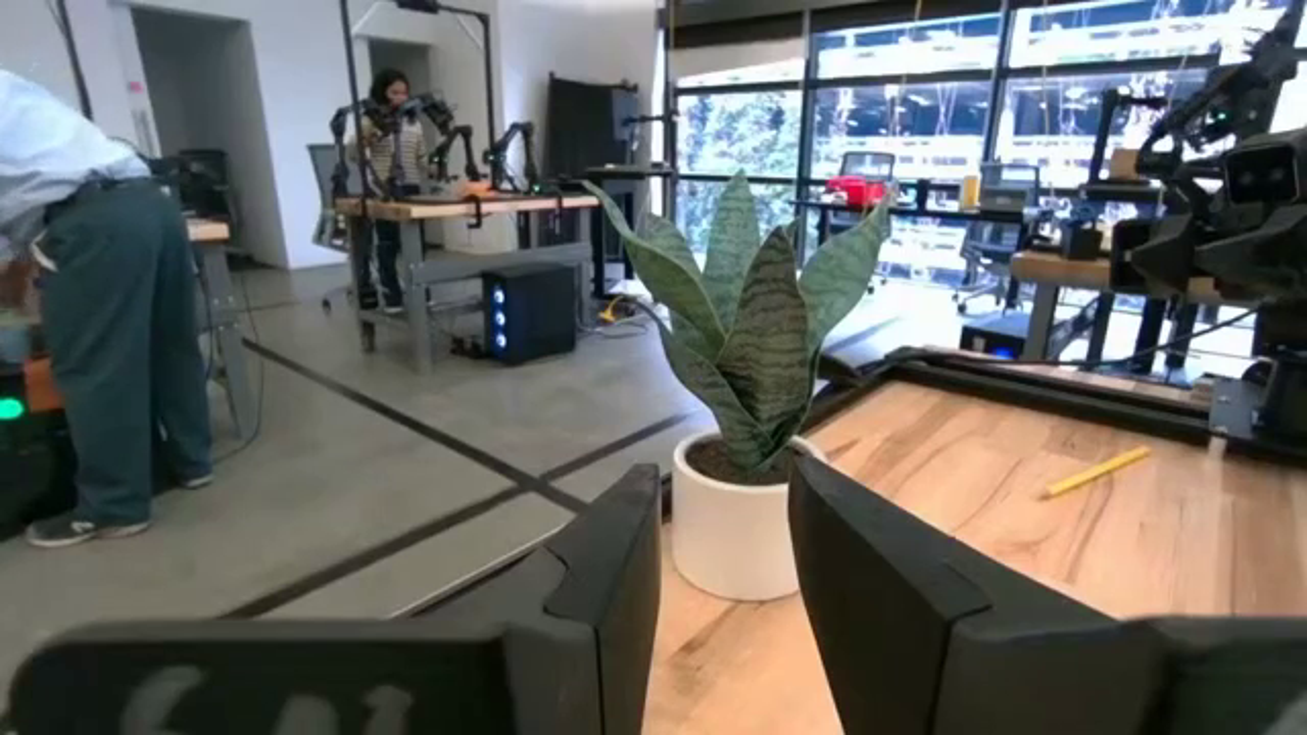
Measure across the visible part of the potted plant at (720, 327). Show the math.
Physical size ~ 25.7 cm
Endpoints: (686, 579), (742, 175)
Apparent size = sqrt((742 - 686)**2 + (579 - 175)**2) = 408 px
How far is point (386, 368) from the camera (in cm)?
355.3
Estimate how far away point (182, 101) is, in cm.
506.2
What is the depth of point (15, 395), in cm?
194.1
